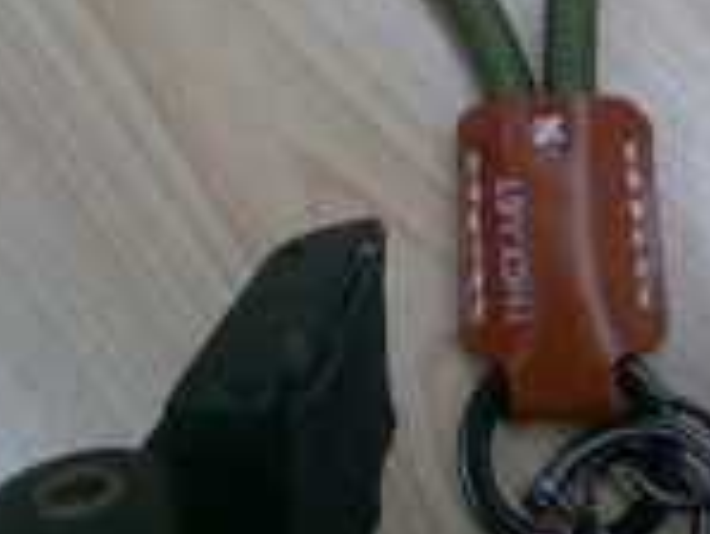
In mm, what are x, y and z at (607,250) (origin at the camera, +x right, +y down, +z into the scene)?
(31, -2, 123)

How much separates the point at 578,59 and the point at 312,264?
5.7 cm

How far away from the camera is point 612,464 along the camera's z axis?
0.124 metres

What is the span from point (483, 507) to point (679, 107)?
5.9 centimetres

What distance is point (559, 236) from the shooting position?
4.89 inches

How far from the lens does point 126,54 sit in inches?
6.11

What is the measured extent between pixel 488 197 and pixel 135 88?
0.056 meters

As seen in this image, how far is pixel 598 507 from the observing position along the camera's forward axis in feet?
0.406

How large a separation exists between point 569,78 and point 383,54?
28mm

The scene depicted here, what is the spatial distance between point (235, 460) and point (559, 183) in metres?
0.066

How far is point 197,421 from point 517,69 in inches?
3.05

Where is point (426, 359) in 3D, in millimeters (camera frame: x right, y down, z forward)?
(10, 12, 138)

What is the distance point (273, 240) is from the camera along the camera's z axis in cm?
14.5

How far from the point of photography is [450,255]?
139 mm

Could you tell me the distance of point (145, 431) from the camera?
145 millimetres

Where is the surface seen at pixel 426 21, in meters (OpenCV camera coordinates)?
(0.010, -0.035, 0.146)

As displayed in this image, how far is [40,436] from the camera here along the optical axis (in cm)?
14.8

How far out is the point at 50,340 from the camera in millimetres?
150

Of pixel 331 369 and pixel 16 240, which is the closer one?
pixel 331 369

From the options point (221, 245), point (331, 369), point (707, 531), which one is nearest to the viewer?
point (331, 369)

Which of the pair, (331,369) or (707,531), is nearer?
(331,369)

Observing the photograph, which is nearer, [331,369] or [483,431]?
[331,369]

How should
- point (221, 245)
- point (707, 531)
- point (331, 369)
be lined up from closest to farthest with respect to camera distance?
point (331, 369)
point (707, 531)
point (221, 245)
